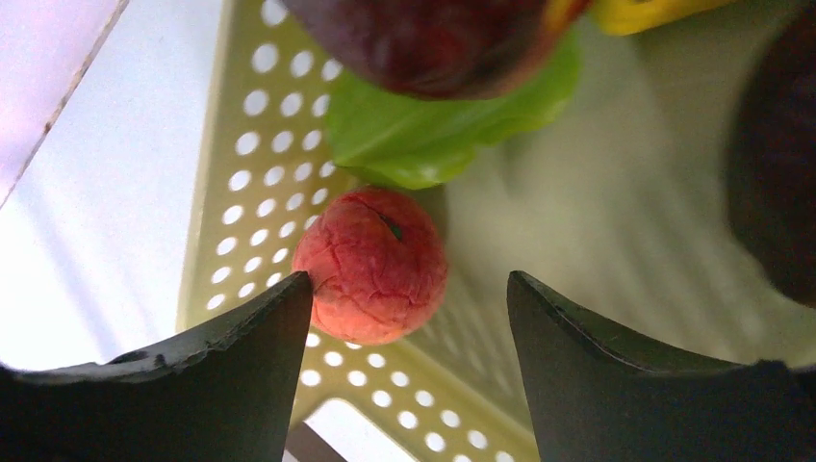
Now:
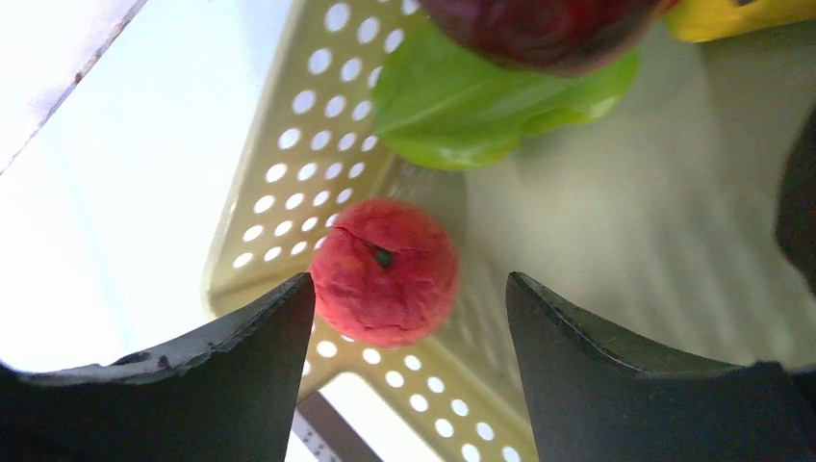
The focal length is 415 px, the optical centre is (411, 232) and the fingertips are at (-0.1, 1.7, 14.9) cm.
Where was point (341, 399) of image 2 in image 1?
[326, 429]
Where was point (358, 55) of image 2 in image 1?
[296, 89]
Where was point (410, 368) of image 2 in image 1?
[397, 384]
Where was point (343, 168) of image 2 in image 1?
[305, 197]
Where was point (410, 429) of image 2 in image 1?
[400, 448]
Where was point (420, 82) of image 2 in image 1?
[367, 106]
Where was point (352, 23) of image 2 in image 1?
[283, 60]
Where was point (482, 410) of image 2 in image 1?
[474, 418]
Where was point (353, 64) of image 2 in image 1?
[293, 98]
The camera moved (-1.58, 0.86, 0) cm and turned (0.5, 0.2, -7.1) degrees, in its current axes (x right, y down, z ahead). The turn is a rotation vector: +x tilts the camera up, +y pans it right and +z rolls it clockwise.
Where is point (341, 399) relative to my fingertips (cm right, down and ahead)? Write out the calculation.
Same point in image 1: (326, 429)
Lens distortion: small
Without the rotation = (326, 429) rotated by (-0.5, -0.2, 7.1) degrees = (300, 421)
Parallax in x = 300 - 341 = -41 px
Pixels from centre = 300 - 411 = -111 px
Depth = (focal length × move right - pixels from centre × move ahead) / parallax = (415 × (-1.58) - (-111) × 0) / (-41) = (-655.7 - 0) / (-41) = -655.7 / (-41) = 16.0 cm
Right of the camera = (x - centre x) × depth / focal length = (341 - 411) × 16.0 / 415 = -2.7 cm
Down from the camera = (y - centre y) × depth / focal length = (399 - 232) × 16.0 / 415 = 6.4 cm
From the fingertips = (right, down, depth) - fingertips = (-2.7, 6.4, 16.0) - (-0.1, 1.7, 14.9) = (-2.6, 4.7, 1.1) cm
Between the fingers? no
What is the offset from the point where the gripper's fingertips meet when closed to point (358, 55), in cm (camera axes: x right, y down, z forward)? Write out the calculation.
Same point in image 1: (296, 89)
Lens distortion: small
Without the rotation = (296, 89) rotated by (-0.5, -0.2, 7.1) degrees = (313, 80)
Parallax in x = 313 - 358 = -45 px
Pixels from centre = 313 - 411 = -98 px
Depth = (focal length × move right - pixels from centre × move ahead) / parallax = (415 × (-1.58) - (-98) × 0) / (-45) = (-655.7 - 0) / (-45) = -655.7 / (-45) = 14.6 cm
Right of the camera = (x - centre x) × depth / focal length = (358 - 411) × 14.6 / 415 = -1.9 cm
Down from the camera = (y - centre y) × depth / focal length = (55 - 232) × 14.6 / 415 = -6.2 cm
From the fingertips = (right, down, depth) - fingertips = (-1.9, -6.2, 14.6) - (-0.1, 1.7, 14.9) = (-1.8, -7.9, -0.3) cm
Between the fingers? no
